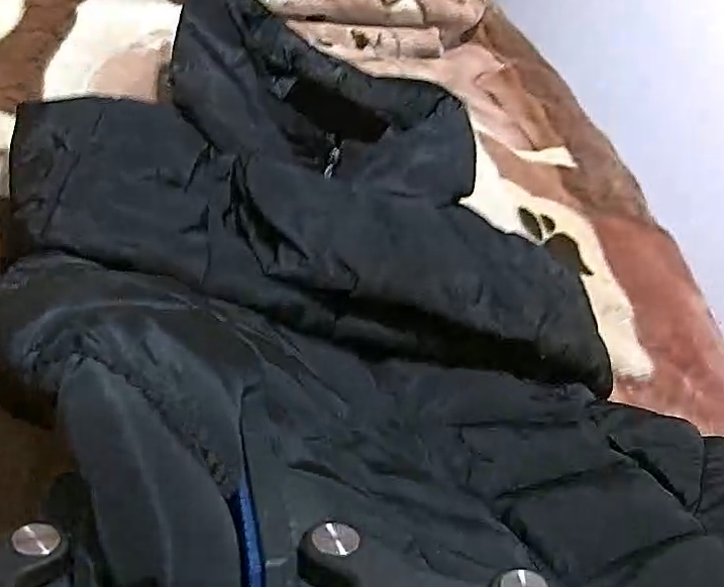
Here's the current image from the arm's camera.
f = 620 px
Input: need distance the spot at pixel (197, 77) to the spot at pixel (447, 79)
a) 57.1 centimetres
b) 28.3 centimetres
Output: a) 57.1 centimetres
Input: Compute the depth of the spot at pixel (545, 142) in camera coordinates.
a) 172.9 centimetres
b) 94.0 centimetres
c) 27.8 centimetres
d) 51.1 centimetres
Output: b) 94.0 centimetres
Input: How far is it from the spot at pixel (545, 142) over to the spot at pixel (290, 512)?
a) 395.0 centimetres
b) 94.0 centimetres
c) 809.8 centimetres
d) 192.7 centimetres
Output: b) 94.0 centimetres
